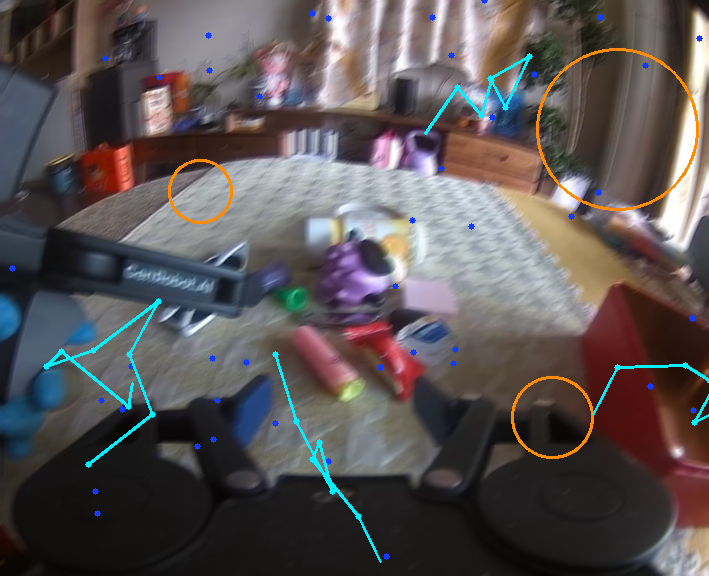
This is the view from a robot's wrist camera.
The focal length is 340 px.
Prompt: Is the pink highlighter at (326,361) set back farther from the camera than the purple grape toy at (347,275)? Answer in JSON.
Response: {"estimate": false}

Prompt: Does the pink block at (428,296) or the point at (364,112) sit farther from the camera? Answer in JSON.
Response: {"estimate": "point at (364,112)"}

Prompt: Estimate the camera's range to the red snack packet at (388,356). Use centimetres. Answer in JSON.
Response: {"estimate_cm": 19.8}

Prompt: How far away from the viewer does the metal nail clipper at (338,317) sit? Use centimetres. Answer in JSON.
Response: {"estimate_cm": 24.3}

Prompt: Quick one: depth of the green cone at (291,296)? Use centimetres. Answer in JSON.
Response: {"estimate_cm": 24.8}

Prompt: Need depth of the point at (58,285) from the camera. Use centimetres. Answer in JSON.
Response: {"estimate_cm": 8.5}

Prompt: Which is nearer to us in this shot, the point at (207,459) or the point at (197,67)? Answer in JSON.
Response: {"estimate": "point at (207,459)"}

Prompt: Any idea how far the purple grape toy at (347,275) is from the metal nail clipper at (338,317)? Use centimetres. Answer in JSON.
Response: {"estimate_cm": 3.2}

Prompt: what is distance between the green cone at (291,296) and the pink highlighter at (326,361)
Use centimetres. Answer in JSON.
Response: {"estimate_cm": 7.1}

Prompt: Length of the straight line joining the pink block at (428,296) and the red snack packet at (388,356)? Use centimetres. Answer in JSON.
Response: {"estimate_cm": 8.6}

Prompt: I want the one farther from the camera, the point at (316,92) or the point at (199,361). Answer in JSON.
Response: {"estimate": "point at (316,92)"}

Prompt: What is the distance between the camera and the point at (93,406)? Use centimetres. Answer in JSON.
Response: {"estimate_cm": 15.8}

